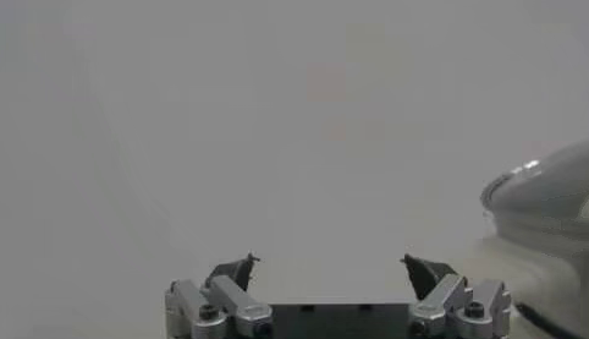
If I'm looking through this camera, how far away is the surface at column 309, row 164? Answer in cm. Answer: 47.8
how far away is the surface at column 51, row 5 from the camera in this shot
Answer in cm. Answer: 42.7
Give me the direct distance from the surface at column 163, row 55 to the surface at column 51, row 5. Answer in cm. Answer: 12.0
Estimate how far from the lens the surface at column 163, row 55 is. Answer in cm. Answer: 44.5
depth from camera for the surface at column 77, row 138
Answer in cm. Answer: 45.1
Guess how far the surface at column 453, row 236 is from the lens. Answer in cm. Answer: 50.6
